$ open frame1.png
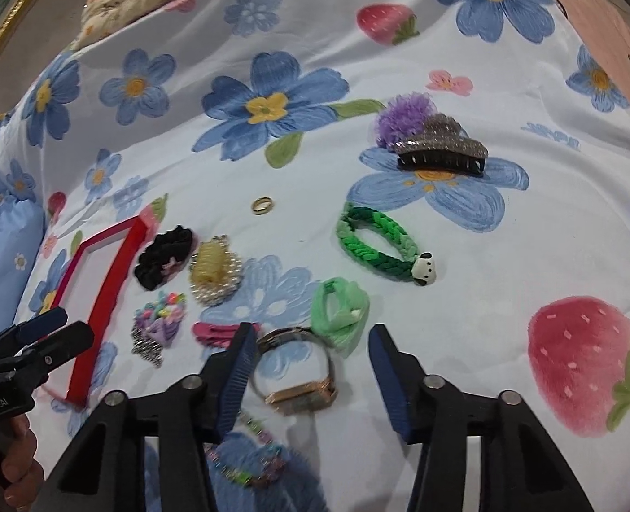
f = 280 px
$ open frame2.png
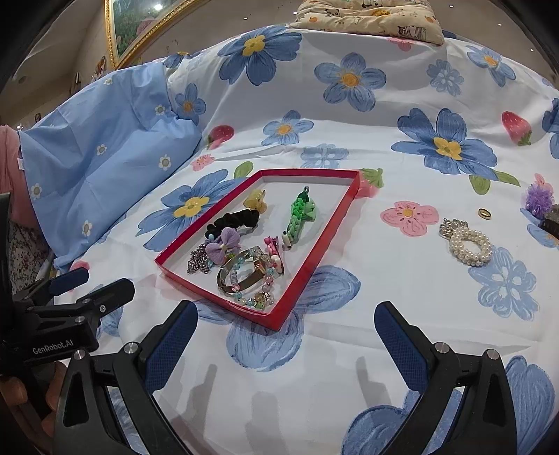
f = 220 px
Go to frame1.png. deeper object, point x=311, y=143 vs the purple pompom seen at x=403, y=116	point x=311, y=143
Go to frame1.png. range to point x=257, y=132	39.4 cm
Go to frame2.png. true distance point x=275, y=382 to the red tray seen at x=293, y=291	8.1 cm
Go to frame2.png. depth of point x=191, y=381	13.9 cm
